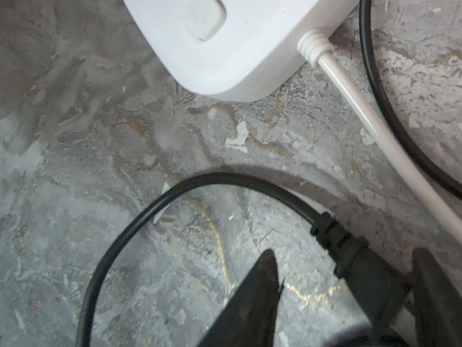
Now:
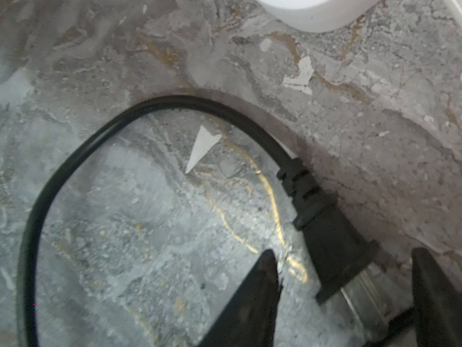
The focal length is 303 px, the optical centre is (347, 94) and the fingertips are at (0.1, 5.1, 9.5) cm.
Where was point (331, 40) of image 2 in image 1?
[261, 107]
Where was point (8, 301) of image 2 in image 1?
[19, 339]
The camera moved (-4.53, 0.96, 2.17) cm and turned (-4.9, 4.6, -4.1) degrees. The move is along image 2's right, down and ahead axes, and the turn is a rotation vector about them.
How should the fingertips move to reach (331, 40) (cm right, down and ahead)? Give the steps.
Same point in image 1: (261, 107)
Lens distortion: small
Without the rotation = (261, 107) rotated by (4.9, -4.6, 4.1) degrees = (234, 74)
Disparity in x = 234 - 331 = -97 px
Pixels from centre = 234 - 347 = -113 px
Depth = (focal length * move right - pixels from centre * move ahead) / disparity = (303 * (-4.53) - (-113) * 2.17) / (-97) = (-1372.59 - (-245.21)) / (-97) = -1127.38 / (-97) = 11.6 cm
Right of the camera: about -0.6 cm
Down from the camera: about -1.9 cm
From the fingertips = (right, down, depth) - fingertips = (-0.6, -1.9, 11.6) - (0.1, 5.1, 9.5) = (-0.7, -7.0, 2.1) cm
Would the fingertips close on that exact spot? no
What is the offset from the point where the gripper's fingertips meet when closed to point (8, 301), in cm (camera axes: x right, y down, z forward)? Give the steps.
Same point in image 1: (19, 339)
Lens distortion: small
Without the rotation = (19, 339) rotated by (4.9, -4.6, 4.1) degrees = (-32, 295)
Disparity in x = -32 - 8 = -40 px
Pixels from centre = -32 - 347 = -379 px
Depth = (focal length * move right - pixels from centre * move ahead) / disparity = (303 * (-4.53) - (-379) * 2.17) / (-40) = (-1372.59 - (-822.43)) / (-40) = -550.16 / (-40) = 13.8 cm
Right of the camera: about -15.5 cm
Down from the camera: about 8.9 cm
From the fingertips = (right, down, depth) - fingertips = (-15.5, 8.9, 13.8) - (0.1, 5.1, 9.5) = (-15.6, 3.8, 4.3) cm
Would the fingertips close on that exact spot? no
